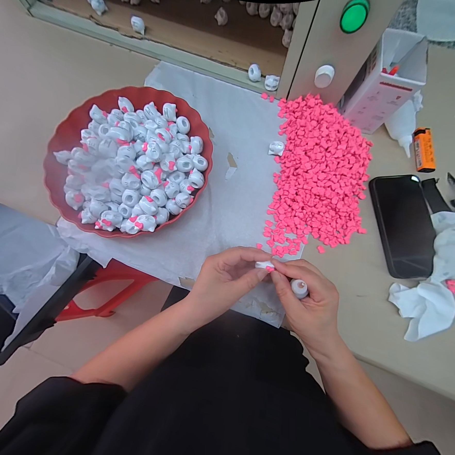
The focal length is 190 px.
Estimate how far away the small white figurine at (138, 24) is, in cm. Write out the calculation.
Edge pixels: (136, 16), (142, 35)
Physical span across the view ≈ 4.0 cm
Span in pixels = √((142 − 136)² + (35 − 16)²) = 20 px
Depth = focal length × physical span / span in pixels = 190 × 4.0 / 20 = 38.0 cm
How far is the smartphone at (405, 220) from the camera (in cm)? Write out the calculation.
Edge pixels: (393, 175), (418, 278)
Physical span across the view ≈ 16.8 cm
Span in pixels = √((418 − 393)² + (278 − 175)²) = 106 px
Depth = focal length × physical span / span in pixels = 190 × 16.8 / 106 = 30.1 cm
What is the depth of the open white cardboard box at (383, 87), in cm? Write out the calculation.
Edge pixels: (419, 34), (359, 129)
Physical span across the view ≈ 18.0 cm
Span in pixels = √((419 − 359)² + (129 − 34)²) = 112 px
Depth = focal length × physical span / span in pixels = 190 × 18.0 / 112 = 30.5 cm
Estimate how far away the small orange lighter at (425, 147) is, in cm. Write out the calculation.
Edge pixels: (421, 127), (426, 173)
Physical span across the view ≈ 7.9 cm
Span in pixels = √((426 − 421)² + (173 − 127)²) = 46 px
Depth = focal length × physical span / span in pixels = 190 × 7.9 / 46 = 32.6 cm
